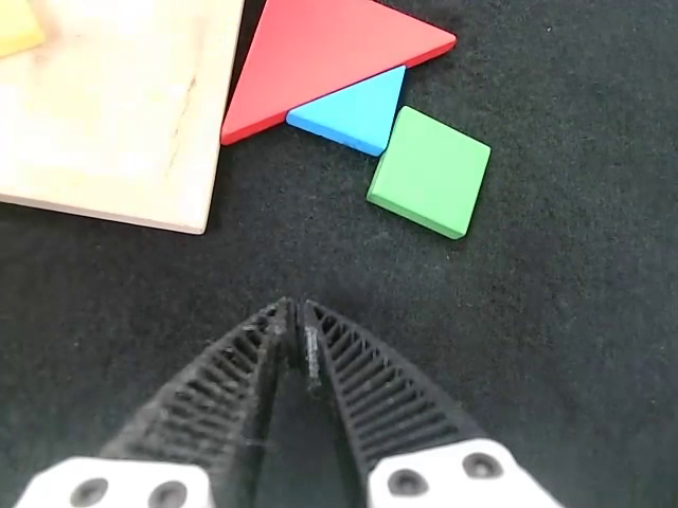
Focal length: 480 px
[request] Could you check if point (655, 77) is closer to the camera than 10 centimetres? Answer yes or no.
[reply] No.
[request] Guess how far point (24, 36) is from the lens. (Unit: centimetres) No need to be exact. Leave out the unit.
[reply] 14
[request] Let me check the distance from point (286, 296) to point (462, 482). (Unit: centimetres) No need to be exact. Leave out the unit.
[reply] 9
